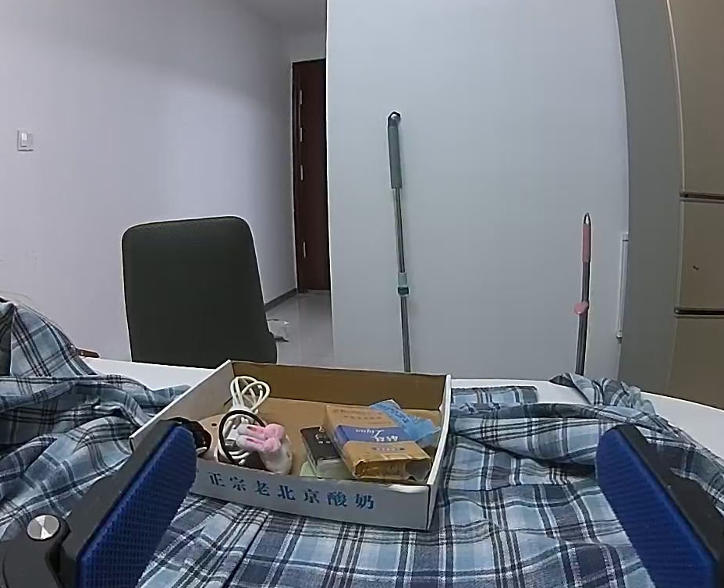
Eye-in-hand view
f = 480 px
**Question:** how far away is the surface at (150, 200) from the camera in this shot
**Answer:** 8.1 ft.

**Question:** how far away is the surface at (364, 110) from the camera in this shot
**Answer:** 4.8 ft.

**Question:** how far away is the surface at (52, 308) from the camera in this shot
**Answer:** 6.0 ft.

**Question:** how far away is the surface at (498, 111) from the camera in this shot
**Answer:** 4.4 ft.

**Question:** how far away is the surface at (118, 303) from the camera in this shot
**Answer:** 7.4 ft.

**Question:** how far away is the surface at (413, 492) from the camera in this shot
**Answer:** 1.0 ft.

